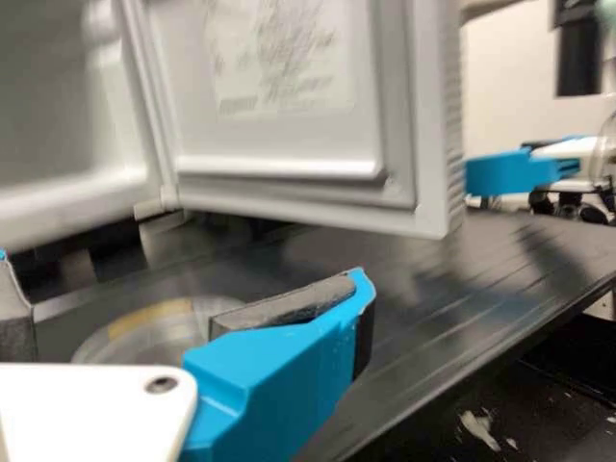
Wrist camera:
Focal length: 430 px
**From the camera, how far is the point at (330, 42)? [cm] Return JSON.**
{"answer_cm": 28.1}

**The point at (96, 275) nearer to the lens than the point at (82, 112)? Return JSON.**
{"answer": true}

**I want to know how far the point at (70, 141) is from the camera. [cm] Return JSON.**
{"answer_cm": 55.1}

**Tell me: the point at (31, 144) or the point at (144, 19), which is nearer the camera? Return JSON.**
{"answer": "point at (144, 19)"}

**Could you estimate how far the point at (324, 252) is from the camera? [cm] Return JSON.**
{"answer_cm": 41.6}

